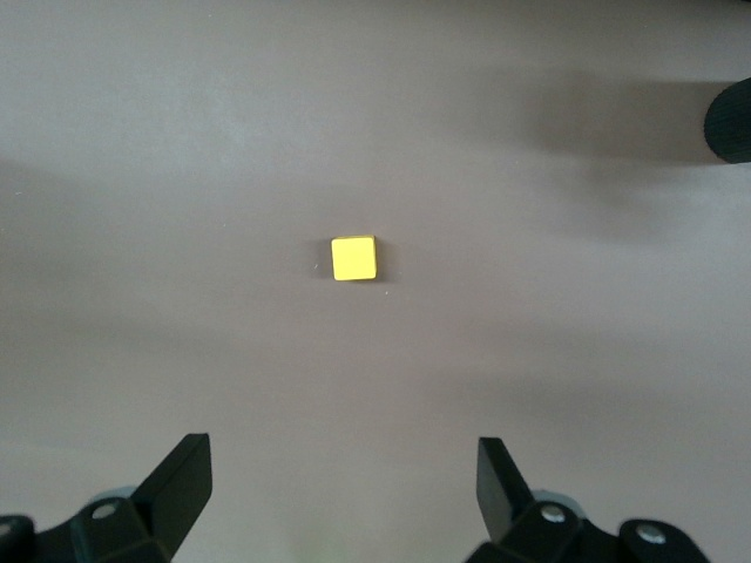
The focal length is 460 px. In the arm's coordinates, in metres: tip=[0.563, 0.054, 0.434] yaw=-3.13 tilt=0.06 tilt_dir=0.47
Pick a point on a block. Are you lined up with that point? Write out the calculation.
Block: pixel (353, 257)
Going straight down, the gripper lands at: (384, 281)
Gap right in the picture ~ -0.035 m
Gap up in the picture ~ 0.036 m
Picture right, in the arm's axes = (cos(yaw), sin(yaw)) = (cos(-3.13), sin(-3.13)) = (-1.000, -0.012)
Picture up, in the arm's axes = (-sin(yaw), cos(yaw)) = (0.012, -1.000)
Move = gap right * picture right + gap up * picture up = -0.035 * (-1.000, -0.012) + 0.036 * (0.012, -1.000) = (0.035, -0.036) m
Target = tip + move = (0.563, 0.054) + (0.035, -0.036) = (0.598, 0.018) m
Distance to move = sqrt(0.035**2 + (-0.036)**2) = 0.050 m
Lined up (within 0.02 m)? 0.050 >= 0.02, so no
